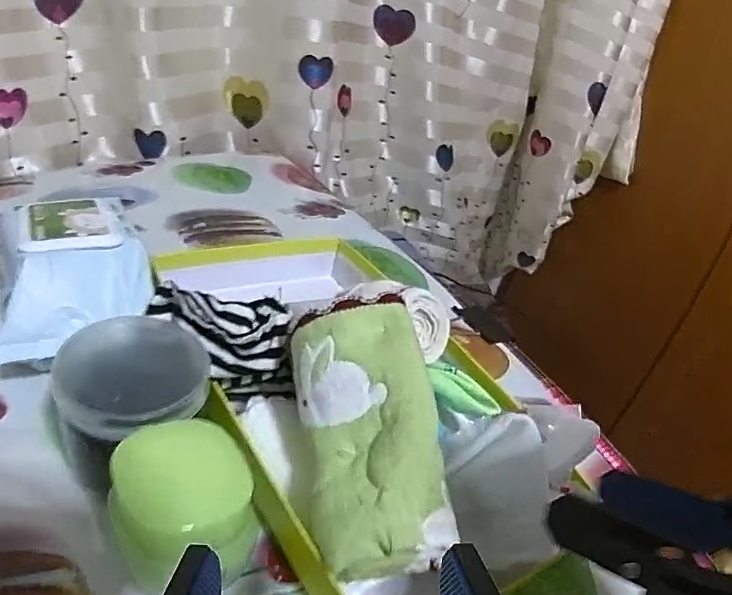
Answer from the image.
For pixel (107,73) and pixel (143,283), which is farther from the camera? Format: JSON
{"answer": "pixel (107,73)"}

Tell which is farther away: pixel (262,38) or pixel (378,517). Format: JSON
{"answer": "pixel (262,38)"}

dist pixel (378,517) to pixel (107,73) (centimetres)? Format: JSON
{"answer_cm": 60.7}

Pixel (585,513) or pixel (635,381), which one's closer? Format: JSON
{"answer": "pixel (585,513)"}

